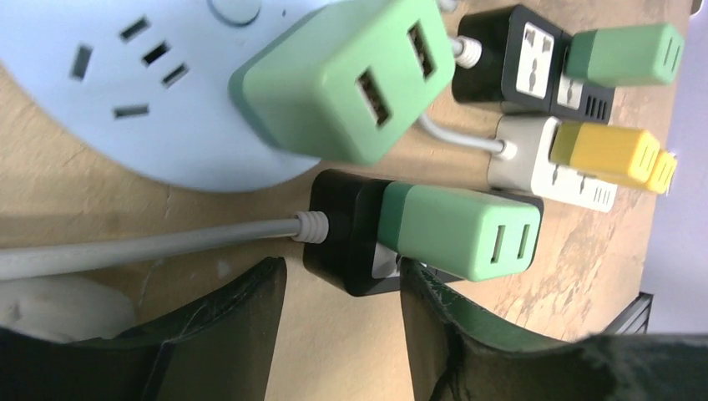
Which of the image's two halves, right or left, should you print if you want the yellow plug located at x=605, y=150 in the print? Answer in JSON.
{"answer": "right"}

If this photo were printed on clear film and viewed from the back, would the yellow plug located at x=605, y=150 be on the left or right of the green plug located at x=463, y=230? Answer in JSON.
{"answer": "left"}

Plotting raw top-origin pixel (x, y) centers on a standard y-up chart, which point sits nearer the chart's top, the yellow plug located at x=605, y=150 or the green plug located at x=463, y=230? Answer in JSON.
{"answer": "the green plug"}

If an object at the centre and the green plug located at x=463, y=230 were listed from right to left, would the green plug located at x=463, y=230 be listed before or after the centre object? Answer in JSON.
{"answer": "before"}

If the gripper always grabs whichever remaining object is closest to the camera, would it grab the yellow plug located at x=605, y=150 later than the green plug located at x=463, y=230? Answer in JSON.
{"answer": "yes"}

